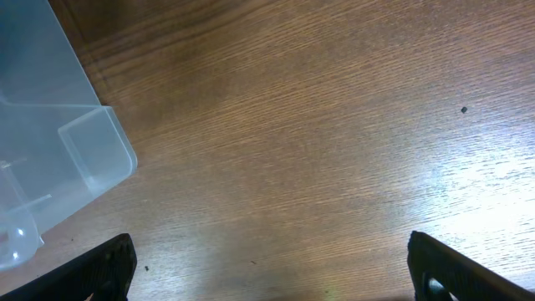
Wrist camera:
gripper has to go left to reach the container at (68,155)? Return JSON.
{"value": true}
Estimate how much forward motion is left before the fingertips draw level with the container. Use centimeters. Return JSON.
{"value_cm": 19.7}
